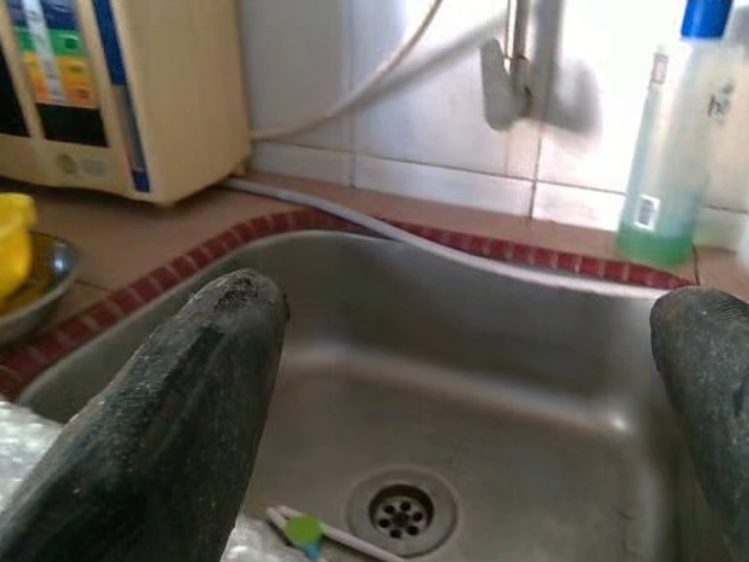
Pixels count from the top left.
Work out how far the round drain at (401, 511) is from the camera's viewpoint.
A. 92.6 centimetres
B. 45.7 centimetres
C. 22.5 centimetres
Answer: B. 45.7 centimetres
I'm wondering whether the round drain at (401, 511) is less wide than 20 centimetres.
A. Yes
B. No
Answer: A. Yes
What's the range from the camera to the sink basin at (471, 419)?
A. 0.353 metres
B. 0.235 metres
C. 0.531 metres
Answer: C. 0.531 metres
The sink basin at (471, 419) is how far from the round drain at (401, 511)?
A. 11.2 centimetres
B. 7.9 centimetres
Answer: A. 11.2 centimetres
